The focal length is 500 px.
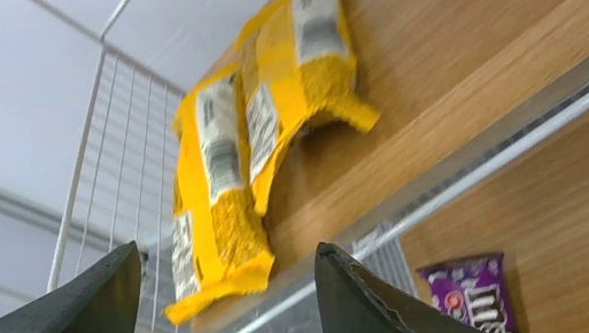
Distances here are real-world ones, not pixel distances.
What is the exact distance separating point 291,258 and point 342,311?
78 mm

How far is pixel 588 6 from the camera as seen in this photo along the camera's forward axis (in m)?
0.149

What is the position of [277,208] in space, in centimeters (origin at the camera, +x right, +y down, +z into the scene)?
(-0.8, 1.8, 21.1)

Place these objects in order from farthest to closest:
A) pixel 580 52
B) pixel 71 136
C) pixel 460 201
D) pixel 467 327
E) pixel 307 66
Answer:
pixel 71 136, pixel 460 201, pixel 307 66, pixel 580 52, pixel 467 327

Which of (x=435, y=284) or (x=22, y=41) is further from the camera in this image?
(x=22, y=41)

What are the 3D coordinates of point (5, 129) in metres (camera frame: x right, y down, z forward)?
(-0.382, -0.051, 0.616)

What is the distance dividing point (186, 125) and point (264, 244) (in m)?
0.090

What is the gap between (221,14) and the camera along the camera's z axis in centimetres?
45.7

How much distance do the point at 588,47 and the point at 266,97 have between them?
0.346ft

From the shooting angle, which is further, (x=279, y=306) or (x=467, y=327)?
(x=279, y=306)

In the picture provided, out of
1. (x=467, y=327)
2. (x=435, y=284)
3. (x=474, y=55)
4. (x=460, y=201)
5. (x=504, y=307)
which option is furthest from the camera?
(x=460, y=201)

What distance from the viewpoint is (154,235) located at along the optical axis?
854 millimetres

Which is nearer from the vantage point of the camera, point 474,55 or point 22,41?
point 474,55

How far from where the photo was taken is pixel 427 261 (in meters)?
0.431

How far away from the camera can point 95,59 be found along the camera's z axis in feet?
1.661

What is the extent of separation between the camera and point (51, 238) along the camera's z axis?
806 millimetres

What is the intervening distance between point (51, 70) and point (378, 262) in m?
0.401

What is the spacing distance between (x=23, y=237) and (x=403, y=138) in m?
0.780

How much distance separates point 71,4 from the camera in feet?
1.478

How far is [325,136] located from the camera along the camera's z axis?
20.8 cm

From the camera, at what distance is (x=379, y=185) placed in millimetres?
175

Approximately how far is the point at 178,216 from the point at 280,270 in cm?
6.7

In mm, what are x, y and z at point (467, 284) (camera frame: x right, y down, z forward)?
(123, 85, 370)
